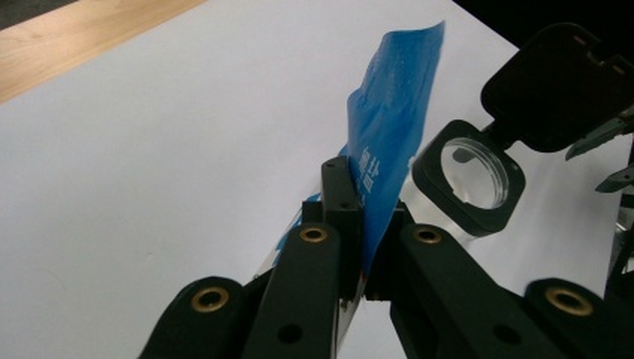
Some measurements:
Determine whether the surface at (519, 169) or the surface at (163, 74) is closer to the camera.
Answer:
The surface at (519, 169).
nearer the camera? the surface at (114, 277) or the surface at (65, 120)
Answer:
The surface at (114, 277).
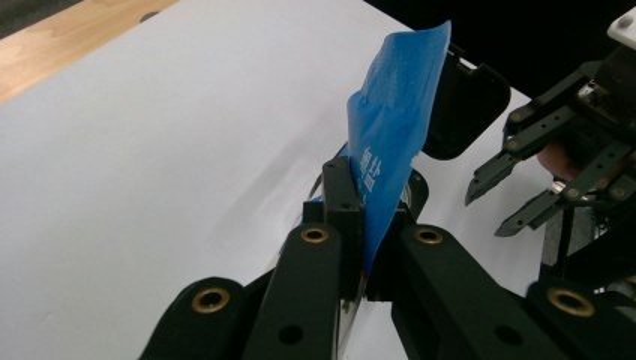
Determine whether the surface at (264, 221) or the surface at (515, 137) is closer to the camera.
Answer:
The surface at (515, 137).
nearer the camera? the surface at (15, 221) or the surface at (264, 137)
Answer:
The surface at (15, 221).
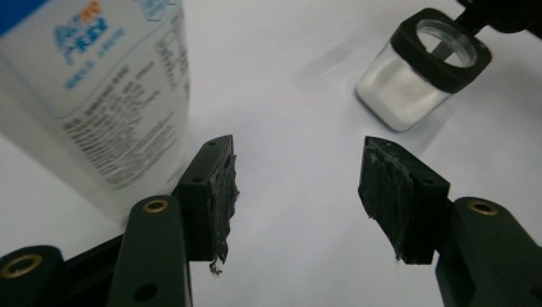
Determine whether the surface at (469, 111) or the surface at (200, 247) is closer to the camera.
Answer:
The surface at (200, 247).
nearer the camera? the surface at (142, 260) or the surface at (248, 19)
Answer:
The surface at (142, 260).
